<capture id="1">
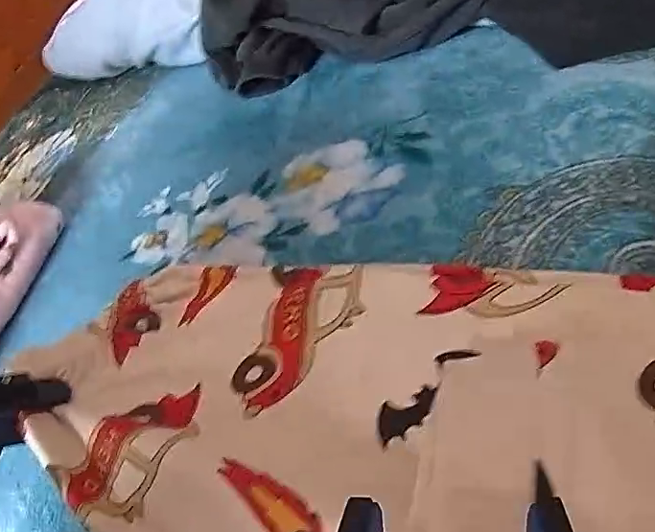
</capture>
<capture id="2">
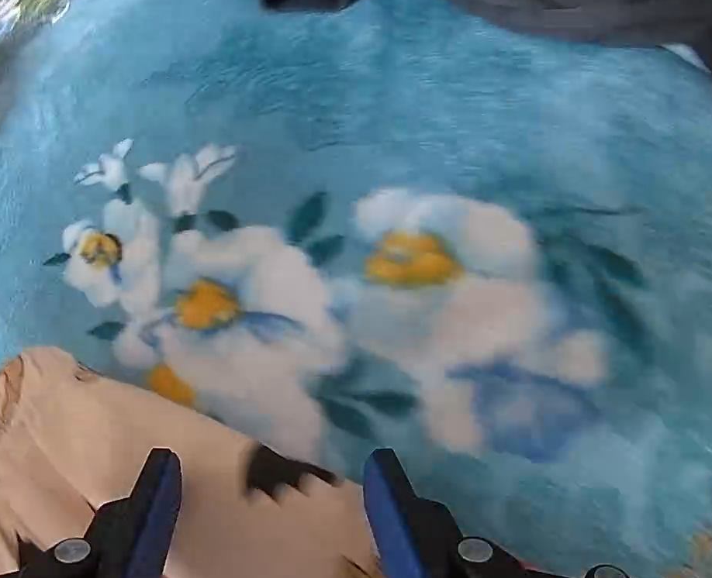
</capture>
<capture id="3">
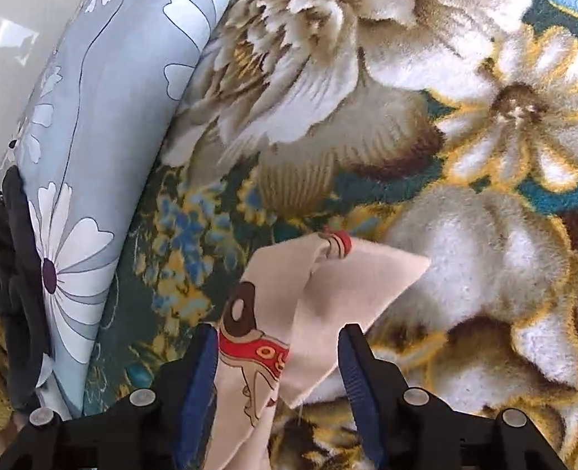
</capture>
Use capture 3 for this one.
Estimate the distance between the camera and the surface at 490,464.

The camera sees the surface at 490,464 at a depth of 5.6 centimeters.

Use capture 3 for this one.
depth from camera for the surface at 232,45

In camera coordinates, the surface at 232,45 has a depth of 23.6 centimeters.

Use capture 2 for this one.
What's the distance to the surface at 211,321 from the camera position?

Seen from the camera, the surface at 211,321 lies at a depth of 14.7 centimeters.

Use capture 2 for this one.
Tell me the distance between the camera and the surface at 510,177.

The camera is separated from the surface at 510,177 by 14.8 centimeters.

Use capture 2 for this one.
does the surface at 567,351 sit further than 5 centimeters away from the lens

yes

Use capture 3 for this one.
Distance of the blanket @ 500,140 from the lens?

From the lens, the blanket @ 500,140 is about 12.0 centimeters away.

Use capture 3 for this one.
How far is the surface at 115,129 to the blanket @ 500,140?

The segment joining the surface at 115,129 and the blanket @ 500,140 has a length of 25.5 centimeters.

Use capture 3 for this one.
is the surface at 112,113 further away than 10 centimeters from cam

yes

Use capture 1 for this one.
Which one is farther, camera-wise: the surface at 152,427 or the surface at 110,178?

Seen from the camera, of the surface at 152,427 and the surface at 110,178 the further one is the surface at 110,178.

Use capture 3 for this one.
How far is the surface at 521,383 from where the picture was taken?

The camera is separated from the surface at 521,383 by 9.8 centimeters.

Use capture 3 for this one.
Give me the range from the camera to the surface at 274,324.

The range from the camera to the surface at 274,324 is 12.8 centimeters.

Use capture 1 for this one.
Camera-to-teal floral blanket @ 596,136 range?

The teal floral blanket @ 596,136 lies at roughly 28.0 centimeters from the camera.

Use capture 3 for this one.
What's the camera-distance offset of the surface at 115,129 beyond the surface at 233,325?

Behind the surface at 233,325, at a greater camera distance, sits the surface at 115,129, by 9.9 centimeters.

